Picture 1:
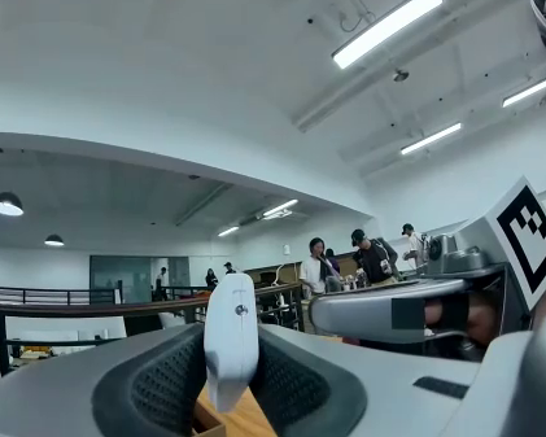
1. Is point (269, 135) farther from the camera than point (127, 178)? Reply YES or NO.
NO
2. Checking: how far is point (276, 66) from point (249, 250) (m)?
Best guess: 7.4 m.
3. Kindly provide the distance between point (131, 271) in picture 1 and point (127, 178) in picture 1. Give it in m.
About 4.3 m apart.
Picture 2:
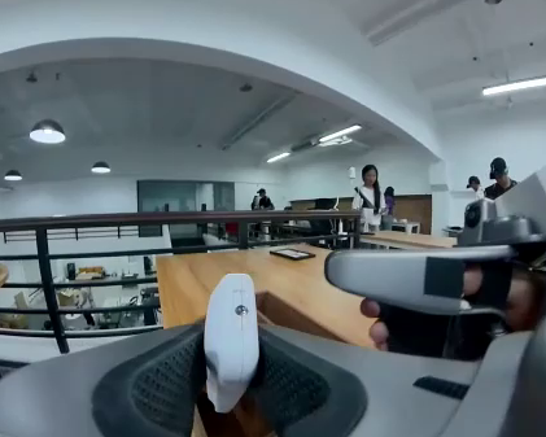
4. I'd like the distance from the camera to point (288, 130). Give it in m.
6.5 m, roughly.
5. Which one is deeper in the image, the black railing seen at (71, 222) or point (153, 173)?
Point (153, 173), by depth.
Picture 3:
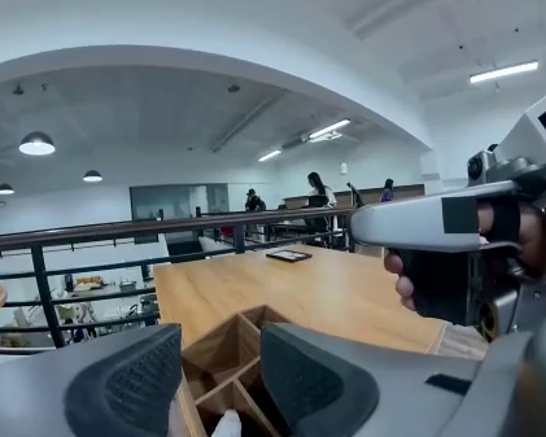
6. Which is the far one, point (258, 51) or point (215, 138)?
It's point (215, 138).
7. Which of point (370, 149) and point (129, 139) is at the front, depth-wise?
Point (129, 139).
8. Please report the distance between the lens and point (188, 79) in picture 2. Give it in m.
The depth is 3.5 m.
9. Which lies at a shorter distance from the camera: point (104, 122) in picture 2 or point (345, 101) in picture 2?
Going with point (345, 101) in picture 2.
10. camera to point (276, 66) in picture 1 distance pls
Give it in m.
It's 2.8 m away.
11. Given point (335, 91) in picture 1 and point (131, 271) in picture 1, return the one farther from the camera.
Point (131, 271) in picture 1, I'd say.
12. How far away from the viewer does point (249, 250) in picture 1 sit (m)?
8.9 m or so.
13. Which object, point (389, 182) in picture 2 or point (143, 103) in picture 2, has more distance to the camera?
The farther one is point (389, 182) in picture 2.
